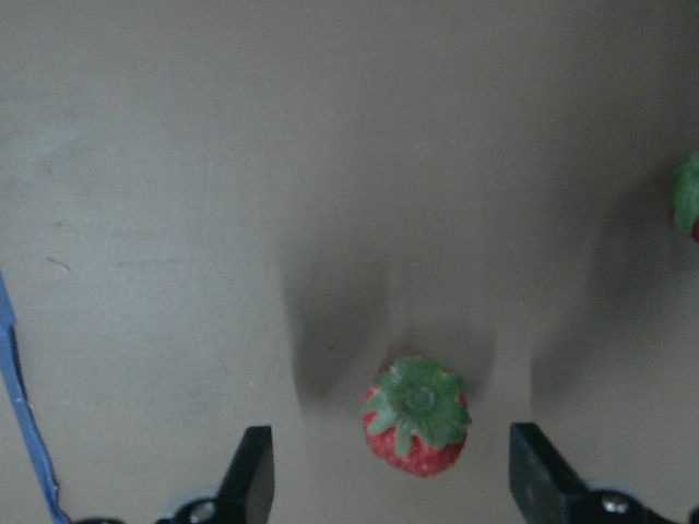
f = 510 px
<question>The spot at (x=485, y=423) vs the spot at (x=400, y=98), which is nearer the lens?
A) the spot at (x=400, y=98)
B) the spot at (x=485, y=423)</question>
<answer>A</answer>
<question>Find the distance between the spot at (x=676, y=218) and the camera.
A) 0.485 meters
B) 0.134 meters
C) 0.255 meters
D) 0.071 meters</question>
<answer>B</answer>
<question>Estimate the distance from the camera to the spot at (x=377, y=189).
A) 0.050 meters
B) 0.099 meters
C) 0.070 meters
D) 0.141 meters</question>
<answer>D</answer>
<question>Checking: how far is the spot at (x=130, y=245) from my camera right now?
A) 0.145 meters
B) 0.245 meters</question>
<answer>A</answer>
